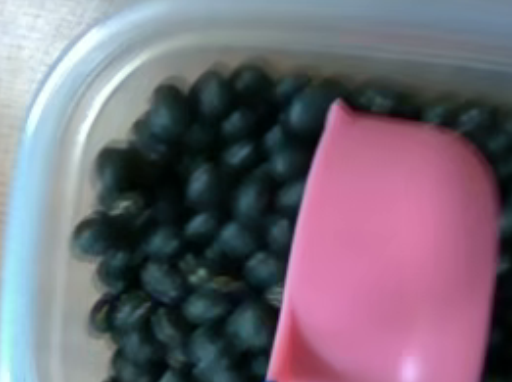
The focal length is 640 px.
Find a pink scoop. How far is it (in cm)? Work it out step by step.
Position in the image: (383, 326)
Edges: (290, 268), (488, 306)
Size in pixels = √((488 − 290)² + (306 − 268)²) = 202 px
Actual size ≈ 4.0 cm
Depth = focal length × actual size ÷ size in pixels = 640 × 4.0 ÷ 202 = 12.7 cm
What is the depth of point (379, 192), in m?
0.126
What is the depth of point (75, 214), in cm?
20.8
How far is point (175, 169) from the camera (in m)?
0.155
